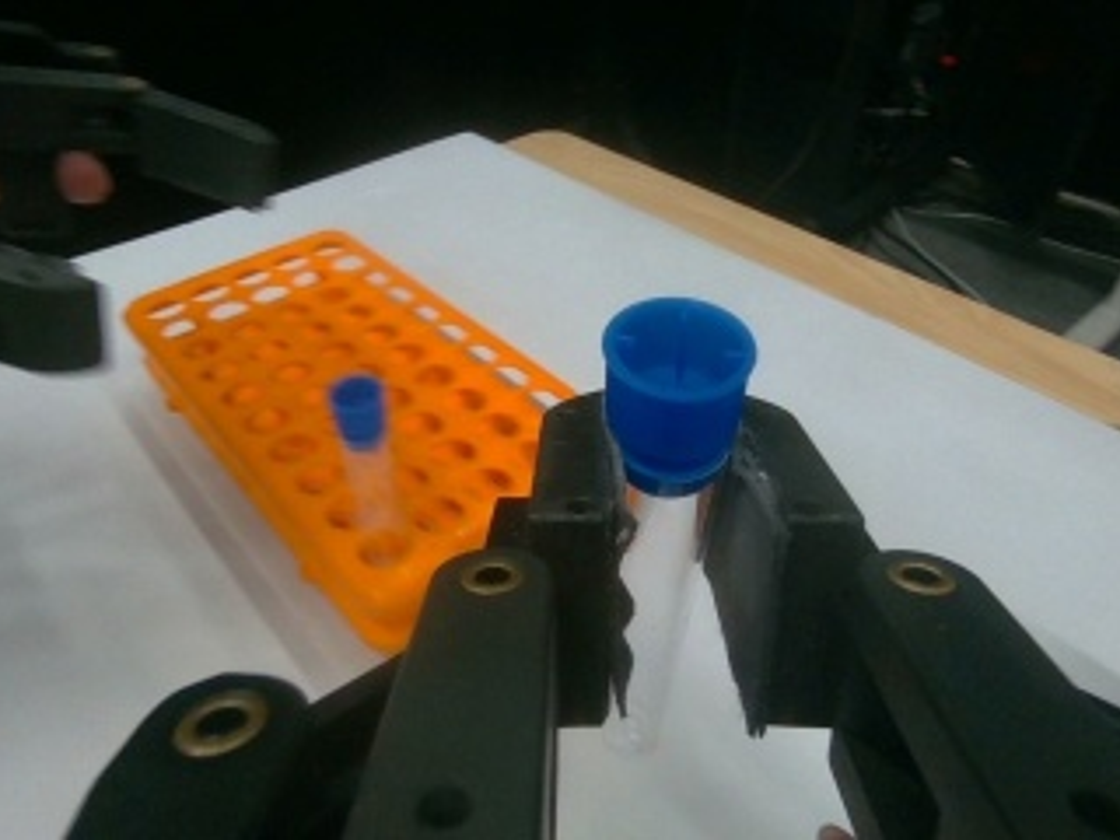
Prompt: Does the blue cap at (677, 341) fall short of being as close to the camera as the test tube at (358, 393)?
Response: no

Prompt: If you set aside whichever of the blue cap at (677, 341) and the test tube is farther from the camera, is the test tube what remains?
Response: no

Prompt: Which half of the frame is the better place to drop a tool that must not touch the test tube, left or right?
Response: right

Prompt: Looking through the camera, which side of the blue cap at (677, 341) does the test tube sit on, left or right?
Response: left

